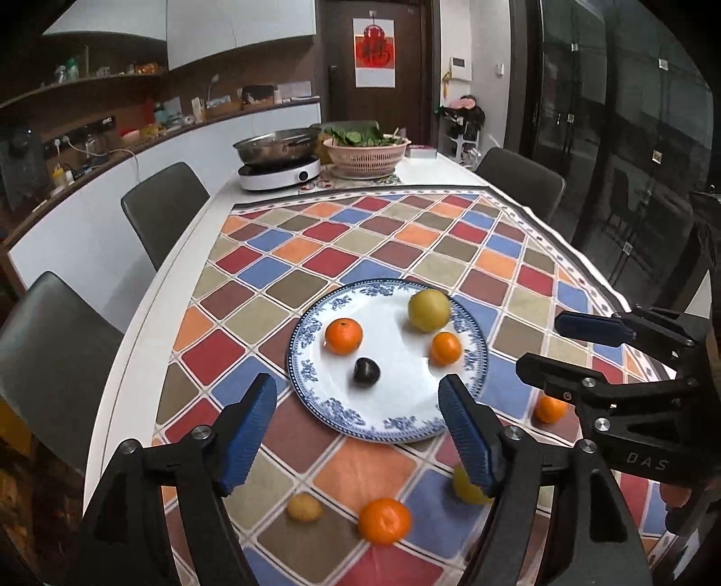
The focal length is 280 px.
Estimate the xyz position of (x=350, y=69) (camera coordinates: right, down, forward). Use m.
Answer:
(-0.056, -1.878, 1.601)

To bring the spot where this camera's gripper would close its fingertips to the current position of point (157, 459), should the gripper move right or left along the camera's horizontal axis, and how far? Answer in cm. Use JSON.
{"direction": "left", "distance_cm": 6.4}

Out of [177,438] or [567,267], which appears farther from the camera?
[567,267]

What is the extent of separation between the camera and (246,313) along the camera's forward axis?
1.156 ft

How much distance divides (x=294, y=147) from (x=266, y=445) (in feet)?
2.208

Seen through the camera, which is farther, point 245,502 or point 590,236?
point 590,236

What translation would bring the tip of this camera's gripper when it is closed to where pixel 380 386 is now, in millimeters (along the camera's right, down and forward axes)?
(23, 44, 136)

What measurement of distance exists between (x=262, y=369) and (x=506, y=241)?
47.8cm

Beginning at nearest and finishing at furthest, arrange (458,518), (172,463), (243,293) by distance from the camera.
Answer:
(172,463), (458,518), (243,293)

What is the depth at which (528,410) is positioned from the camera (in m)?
0.234

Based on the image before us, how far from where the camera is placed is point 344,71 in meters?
1.609

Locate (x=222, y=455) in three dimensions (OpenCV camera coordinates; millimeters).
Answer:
(-41, 45, 68)

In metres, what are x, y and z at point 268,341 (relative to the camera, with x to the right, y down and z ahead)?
(-0.106, 0.042, 0.318)

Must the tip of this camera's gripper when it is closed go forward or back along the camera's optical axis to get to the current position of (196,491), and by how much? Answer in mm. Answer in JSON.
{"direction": "back", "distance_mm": 79}

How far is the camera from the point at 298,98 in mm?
1537

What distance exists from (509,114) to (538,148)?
0.976ft

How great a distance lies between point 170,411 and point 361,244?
0.382 metres

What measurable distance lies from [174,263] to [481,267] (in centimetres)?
56.8

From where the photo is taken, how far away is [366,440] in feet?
0.714

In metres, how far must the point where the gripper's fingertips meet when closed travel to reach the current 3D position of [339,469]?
0.133

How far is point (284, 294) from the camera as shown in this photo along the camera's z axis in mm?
378

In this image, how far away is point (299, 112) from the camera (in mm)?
1455

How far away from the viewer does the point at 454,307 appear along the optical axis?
1.082ft

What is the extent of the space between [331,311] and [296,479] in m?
0.199

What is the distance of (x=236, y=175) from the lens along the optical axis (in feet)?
2.925

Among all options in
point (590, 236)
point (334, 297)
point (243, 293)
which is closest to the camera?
point (334, 297)

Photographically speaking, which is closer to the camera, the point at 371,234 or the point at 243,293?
the point at 243,293
